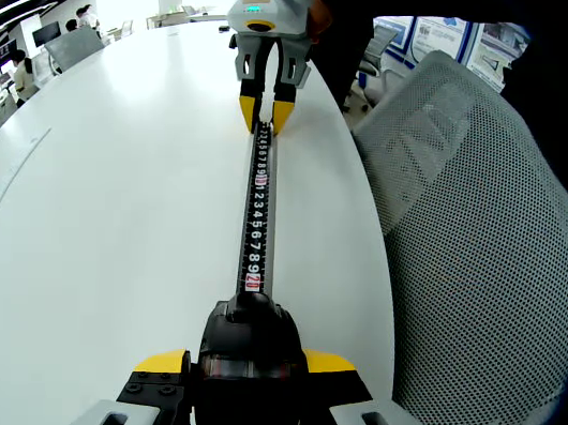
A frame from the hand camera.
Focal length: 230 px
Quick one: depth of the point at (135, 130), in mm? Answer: 260 mm.
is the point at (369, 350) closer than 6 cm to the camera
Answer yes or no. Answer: no
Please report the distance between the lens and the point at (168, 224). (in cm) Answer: Looks like 18 cm.
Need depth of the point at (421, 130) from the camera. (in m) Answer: Roughly 0.23 m.
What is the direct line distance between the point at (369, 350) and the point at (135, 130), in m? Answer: Somewhere around 0.38 m.
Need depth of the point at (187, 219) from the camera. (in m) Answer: The depth is 0.19 m.
